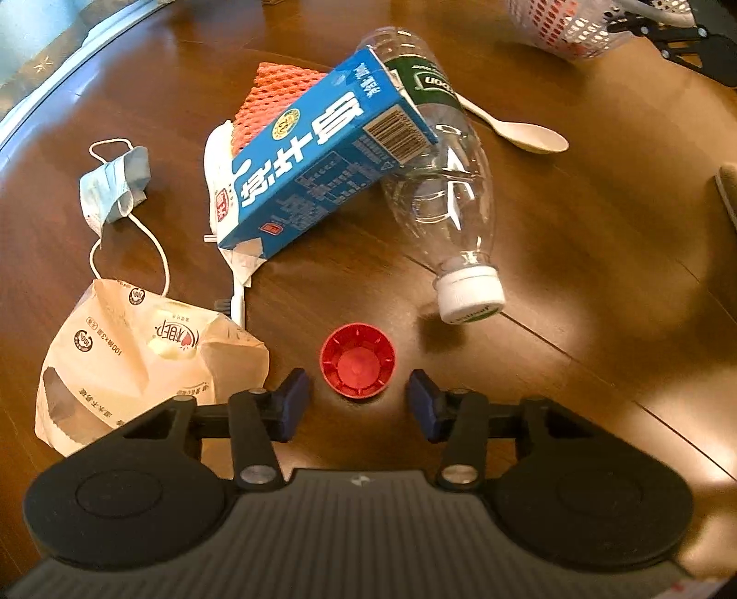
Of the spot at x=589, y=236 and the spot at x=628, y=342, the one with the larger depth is the spot at x=589, y=236.
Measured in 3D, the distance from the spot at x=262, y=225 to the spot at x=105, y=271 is thirteen centimetres.
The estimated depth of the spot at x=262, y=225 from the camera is fifteen centimetres.
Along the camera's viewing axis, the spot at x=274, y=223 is sixteen centimetres out.
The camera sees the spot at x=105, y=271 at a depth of eighteen centimetres.
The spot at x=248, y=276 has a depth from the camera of seventeen centimetres.
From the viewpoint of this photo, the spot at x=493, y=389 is sixteen centimetres away.
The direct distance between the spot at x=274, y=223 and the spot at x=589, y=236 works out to nineteen centimetres.
